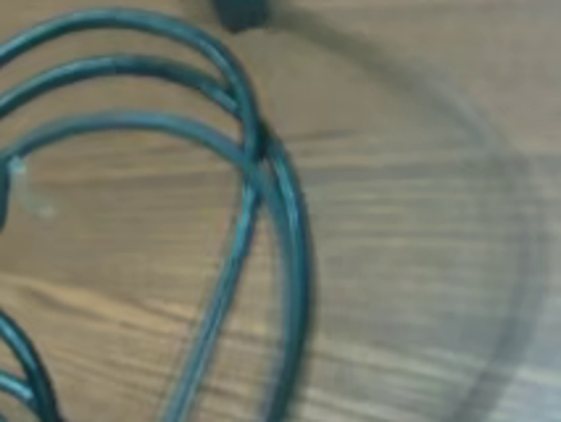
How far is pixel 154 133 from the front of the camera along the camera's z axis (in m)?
0.520

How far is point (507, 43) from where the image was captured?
1.593 feet

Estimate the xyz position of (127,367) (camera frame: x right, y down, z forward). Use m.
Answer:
(-0.078, 0.080, 0.427)

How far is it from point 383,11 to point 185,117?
0.131 metres

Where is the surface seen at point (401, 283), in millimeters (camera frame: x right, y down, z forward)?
(54, 34, 418)

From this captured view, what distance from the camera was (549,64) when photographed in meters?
0.471

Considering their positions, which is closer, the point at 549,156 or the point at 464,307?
the point at 464,307

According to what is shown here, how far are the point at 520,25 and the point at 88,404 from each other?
0.304 m

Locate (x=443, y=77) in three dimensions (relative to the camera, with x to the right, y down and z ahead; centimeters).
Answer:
(8.4, -7.1, 48.4)

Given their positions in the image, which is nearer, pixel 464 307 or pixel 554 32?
pixel 464 307

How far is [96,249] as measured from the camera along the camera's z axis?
479 millimetres

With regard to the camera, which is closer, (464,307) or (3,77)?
(464,307)

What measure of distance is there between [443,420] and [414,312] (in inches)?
2.06

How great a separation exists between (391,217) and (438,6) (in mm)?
145

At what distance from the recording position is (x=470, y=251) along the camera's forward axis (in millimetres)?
419

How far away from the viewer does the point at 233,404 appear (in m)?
0.402

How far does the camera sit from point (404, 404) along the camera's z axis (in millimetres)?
384

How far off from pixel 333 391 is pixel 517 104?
0.176 meters

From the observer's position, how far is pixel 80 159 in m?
0.524

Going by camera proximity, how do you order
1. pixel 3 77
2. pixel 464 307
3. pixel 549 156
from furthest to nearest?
pixel 3 77, pixel 549 156, pixel 464 307

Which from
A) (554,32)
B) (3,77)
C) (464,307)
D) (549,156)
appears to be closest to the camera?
(464,307)

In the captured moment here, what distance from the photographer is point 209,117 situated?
0.515 m

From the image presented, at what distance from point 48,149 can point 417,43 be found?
0.766 feet
